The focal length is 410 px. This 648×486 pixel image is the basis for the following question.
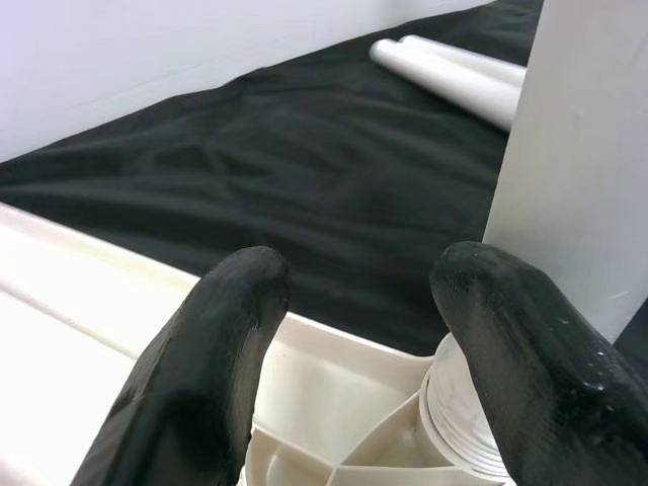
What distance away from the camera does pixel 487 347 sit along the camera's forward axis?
73 millimetres

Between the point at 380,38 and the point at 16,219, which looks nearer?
the point at 16,219

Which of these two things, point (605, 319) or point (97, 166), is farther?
point (97, 166)

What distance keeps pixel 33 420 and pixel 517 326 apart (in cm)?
19.7

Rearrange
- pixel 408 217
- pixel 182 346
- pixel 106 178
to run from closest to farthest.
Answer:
pixel 182 346 < pixel 408 217 < pixel 106 178

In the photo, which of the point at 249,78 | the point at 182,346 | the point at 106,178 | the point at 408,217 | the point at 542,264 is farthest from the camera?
the point at 249,78

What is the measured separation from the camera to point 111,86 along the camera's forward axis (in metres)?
0.337

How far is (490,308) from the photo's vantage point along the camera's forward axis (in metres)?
0.072

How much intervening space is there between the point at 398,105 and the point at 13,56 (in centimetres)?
29.1

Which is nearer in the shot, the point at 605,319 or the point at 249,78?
the point at 605,319

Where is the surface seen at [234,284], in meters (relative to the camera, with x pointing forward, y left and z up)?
(0.076, 0.018, -0.008)

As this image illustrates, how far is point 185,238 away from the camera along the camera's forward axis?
239 mm

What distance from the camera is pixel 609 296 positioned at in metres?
0.085

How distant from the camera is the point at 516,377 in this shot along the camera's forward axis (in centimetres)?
6.4

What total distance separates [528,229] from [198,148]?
0.273m

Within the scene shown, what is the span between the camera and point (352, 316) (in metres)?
0.187

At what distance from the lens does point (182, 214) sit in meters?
0.254

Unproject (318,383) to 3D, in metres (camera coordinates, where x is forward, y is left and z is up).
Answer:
(0.167, 0.005, -0.059)

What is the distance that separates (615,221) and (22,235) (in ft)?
0.991

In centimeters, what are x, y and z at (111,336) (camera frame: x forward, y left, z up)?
(19.2, 10.5, -4.6)

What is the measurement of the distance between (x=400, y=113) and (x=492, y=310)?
269mm

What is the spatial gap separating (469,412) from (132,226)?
0.226 m

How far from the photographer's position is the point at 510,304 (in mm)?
68
